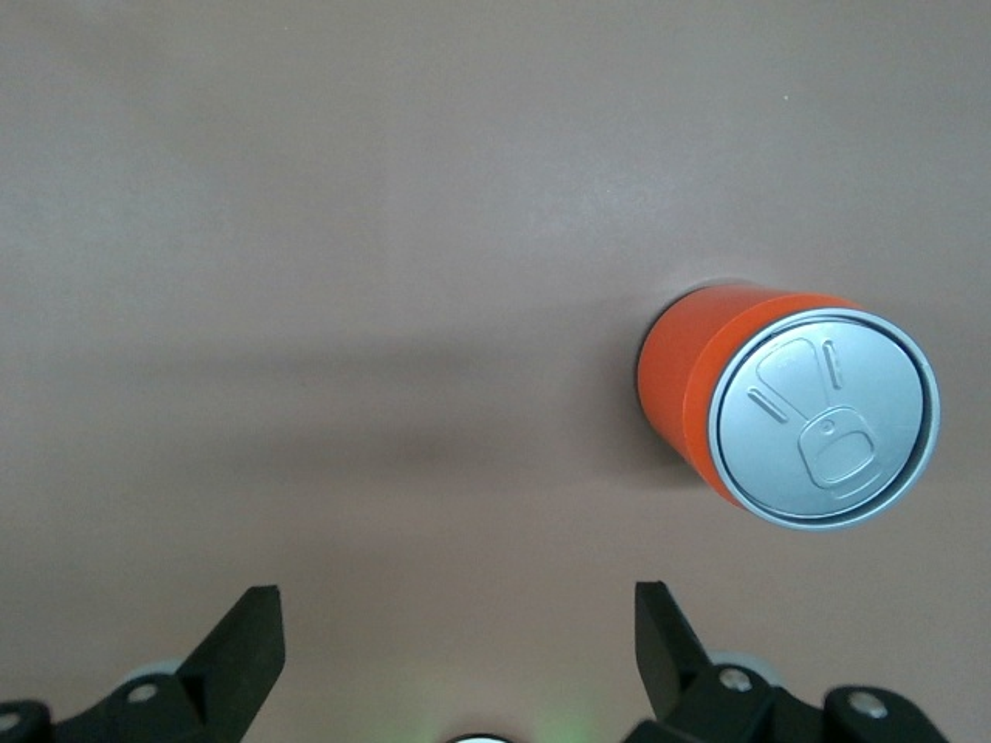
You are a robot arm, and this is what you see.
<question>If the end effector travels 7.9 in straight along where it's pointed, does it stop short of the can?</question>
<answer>yep</answer>
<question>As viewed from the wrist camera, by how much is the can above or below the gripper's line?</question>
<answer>Offset is 0.5 in up.</answer>
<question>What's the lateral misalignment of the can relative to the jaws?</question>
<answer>Estimate: 8.9 in to the right.</answer>
